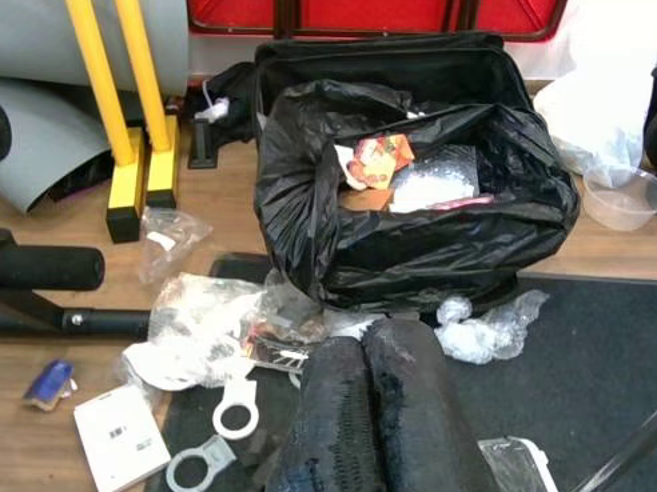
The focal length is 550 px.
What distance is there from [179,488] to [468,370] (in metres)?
0.461

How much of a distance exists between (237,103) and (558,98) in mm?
754

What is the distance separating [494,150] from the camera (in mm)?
951

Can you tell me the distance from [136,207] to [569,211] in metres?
0.784

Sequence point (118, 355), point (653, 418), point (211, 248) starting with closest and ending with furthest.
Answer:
point (653, 418)
point (118, 355)
point (211, 248)

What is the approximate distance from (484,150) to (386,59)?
24.4 cm

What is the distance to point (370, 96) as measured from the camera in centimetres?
98.0

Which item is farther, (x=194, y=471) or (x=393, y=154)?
(x=393, y=154)

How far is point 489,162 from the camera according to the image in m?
0.969

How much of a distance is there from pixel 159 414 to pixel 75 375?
0.522 ft

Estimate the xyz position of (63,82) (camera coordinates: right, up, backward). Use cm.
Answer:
(-50.9, 31.7, -105.3)

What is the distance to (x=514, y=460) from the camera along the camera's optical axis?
0.674 metres

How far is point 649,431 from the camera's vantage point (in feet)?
1.509

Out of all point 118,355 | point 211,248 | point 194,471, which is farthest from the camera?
point 211,248

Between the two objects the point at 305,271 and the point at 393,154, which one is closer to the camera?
the point at 305,271

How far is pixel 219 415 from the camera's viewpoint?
2.538 feet

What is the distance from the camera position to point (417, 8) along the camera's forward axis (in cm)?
122.1

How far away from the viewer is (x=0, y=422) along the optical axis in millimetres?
777

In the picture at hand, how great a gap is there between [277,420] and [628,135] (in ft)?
3.203

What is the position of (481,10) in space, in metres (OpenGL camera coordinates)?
(0.352, 0.541, -1.229)

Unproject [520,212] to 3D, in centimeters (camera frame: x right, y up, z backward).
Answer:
(29.3, 5.1, -80.9)

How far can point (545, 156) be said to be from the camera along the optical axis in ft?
2.870
